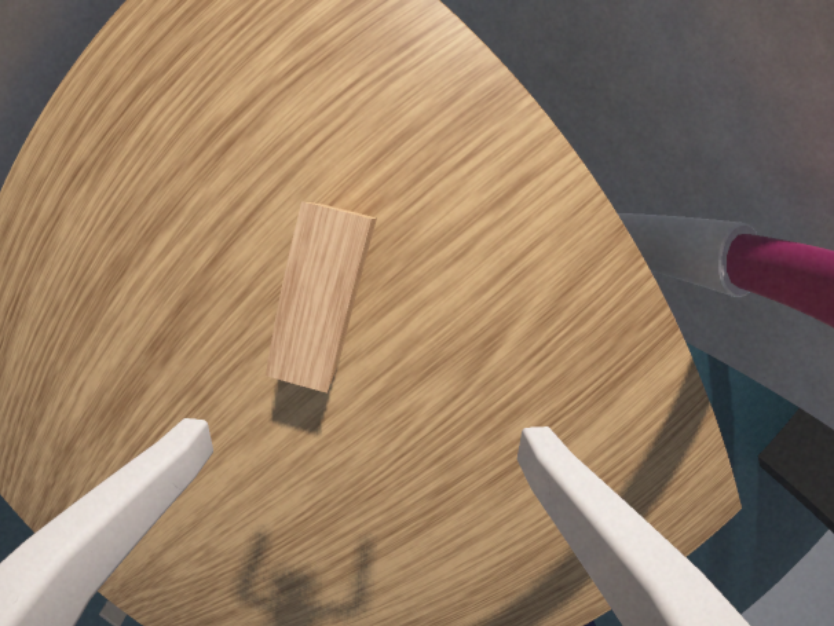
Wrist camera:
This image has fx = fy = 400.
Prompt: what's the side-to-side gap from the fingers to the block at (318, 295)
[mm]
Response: left 46

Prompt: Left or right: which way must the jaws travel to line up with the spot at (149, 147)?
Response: left

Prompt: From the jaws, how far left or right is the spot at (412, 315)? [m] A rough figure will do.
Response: right 0.03

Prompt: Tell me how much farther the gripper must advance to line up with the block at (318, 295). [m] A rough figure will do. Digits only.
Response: 0.18

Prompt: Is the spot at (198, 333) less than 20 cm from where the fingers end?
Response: no

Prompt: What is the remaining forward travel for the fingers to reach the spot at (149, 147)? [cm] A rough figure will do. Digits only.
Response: 26

